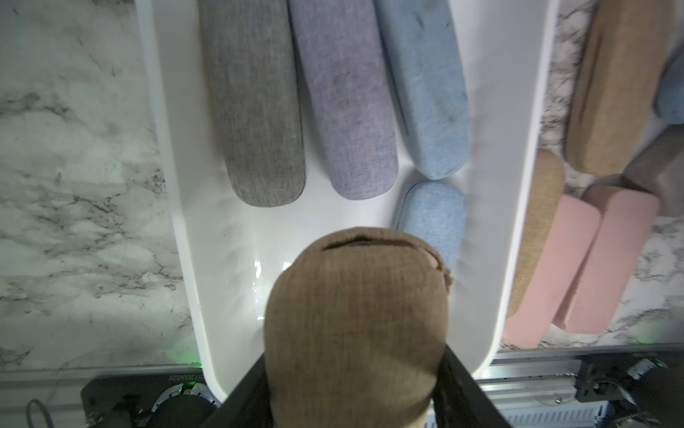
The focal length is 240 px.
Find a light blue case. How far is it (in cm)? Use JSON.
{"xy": [416, 27], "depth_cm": 17.0}
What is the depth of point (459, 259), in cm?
23.8
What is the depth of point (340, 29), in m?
0.164
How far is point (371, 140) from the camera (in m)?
0.183
